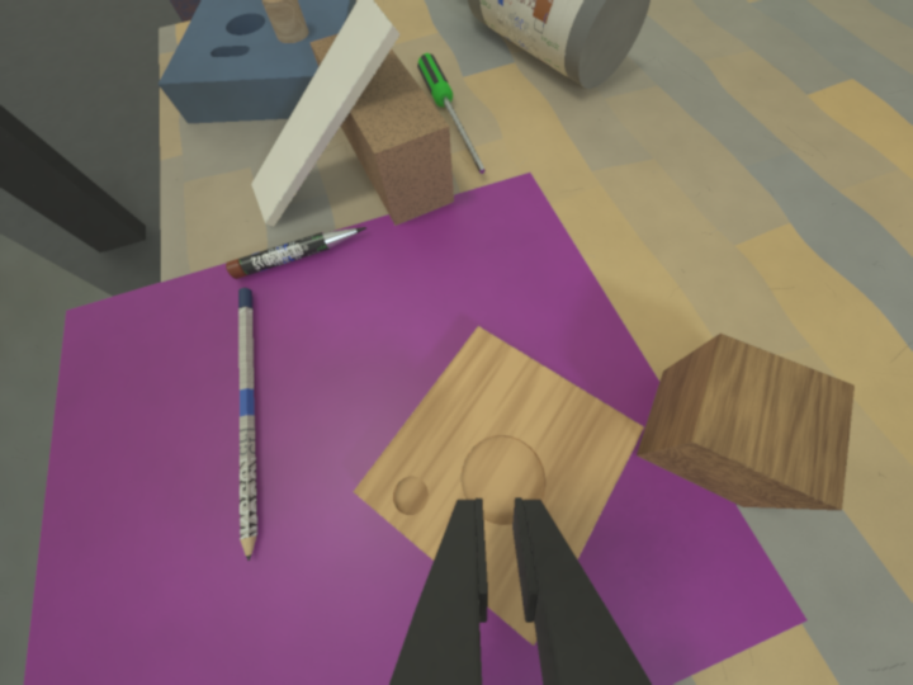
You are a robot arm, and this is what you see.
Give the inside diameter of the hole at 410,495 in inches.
0.6
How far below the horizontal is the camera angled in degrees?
66
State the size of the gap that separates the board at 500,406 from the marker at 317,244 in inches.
4.1
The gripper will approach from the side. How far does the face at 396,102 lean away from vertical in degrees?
90
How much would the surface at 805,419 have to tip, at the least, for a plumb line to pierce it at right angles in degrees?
0
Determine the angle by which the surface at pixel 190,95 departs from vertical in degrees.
0
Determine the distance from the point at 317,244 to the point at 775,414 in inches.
9.6
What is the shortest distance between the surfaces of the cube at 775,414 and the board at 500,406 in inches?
0.2
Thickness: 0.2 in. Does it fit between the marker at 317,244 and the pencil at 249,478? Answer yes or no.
Yes.
